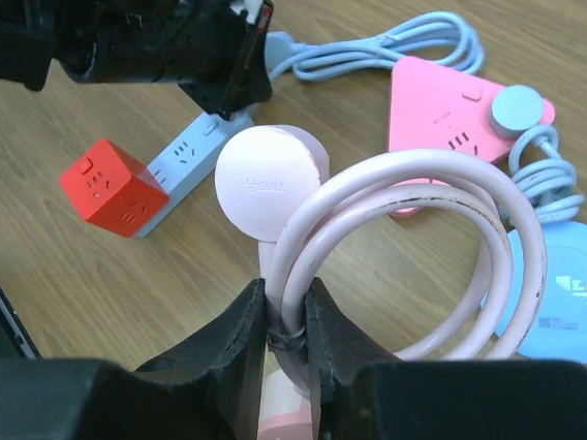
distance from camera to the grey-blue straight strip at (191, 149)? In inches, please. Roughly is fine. It's 16 inches away.
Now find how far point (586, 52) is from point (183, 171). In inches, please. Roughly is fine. Roughly 15 inches in a straight line.
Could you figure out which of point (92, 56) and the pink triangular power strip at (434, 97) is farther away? Farther: the pink triangular power strip at (434, 97)
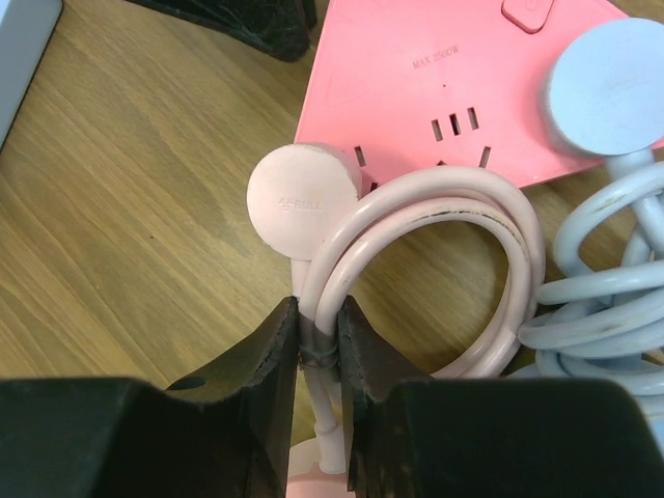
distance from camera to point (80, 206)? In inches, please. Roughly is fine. It's 9 inches away.
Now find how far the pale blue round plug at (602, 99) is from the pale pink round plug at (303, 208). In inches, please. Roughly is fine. Roughly 4 inches in a straight line.
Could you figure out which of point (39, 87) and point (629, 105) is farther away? Farther: point (39, 87)
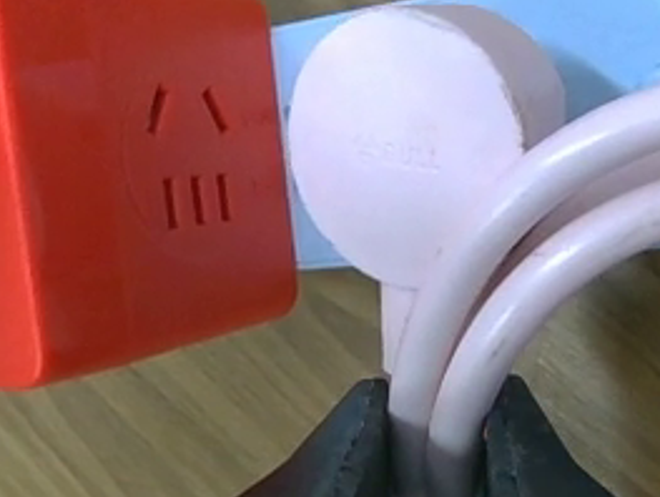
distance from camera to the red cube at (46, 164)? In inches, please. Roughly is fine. It's 5 inches away.
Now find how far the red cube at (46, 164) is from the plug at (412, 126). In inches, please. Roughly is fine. Roughly 2 inches in a straight line.
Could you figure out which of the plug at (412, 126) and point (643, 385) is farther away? Farther: point (643, 385)
